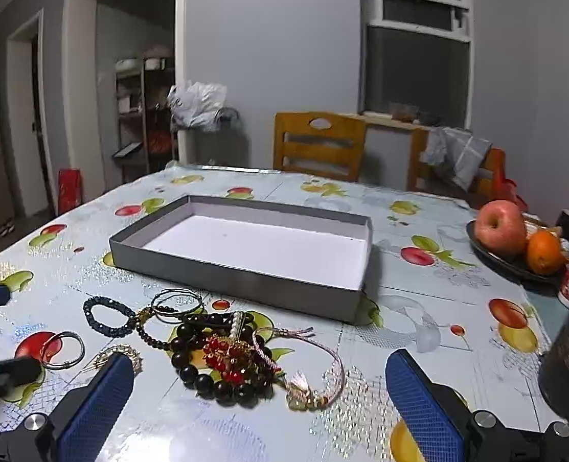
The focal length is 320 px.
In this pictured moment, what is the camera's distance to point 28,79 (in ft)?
7.371

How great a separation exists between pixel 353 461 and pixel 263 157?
5.007ft

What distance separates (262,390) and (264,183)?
0.555 m

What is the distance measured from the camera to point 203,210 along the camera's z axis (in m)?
0.505

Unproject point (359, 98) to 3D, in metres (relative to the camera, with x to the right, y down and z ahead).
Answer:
(0.347, -0.612, 1.330)

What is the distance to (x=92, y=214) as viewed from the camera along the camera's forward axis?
0.524m

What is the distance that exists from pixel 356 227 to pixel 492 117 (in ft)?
4.034

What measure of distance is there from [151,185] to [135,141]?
2.350 meters

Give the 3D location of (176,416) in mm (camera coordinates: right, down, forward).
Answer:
(-72, 125, 177)

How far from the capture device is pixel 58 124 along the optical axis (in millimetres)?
1980

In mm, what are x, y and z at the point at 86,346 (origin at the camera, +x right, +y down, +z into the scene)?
(-175, 99, 224)

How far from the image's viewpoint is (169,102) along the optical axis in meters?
1.345

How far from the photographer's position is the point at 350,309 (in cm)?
27.5

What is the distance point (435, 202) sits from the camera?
0.664 m

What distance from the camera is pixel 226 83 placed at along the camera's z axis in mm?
1477

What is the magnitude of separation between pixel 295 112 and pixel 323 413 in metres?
1.427

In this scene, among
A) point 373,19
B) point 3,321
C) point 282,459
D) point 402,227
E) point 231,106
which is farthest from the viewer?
point 231,106

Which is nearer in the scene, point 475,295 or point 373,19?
point 475,295

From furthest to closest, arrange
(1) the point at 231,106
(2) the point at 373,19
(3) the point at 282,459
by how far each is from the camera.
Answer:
(1) the point at 231,106
(2) the point at 373,19
(3) the point at 282,459

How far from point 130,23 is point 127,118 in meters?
0.976

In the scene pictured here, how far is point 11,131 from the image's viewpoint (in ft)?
7.332

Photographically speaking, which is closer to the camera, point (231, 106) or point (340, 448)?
point (340, 448)

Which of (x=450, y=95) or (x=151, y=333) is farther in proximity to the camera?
(x=450, y=95)
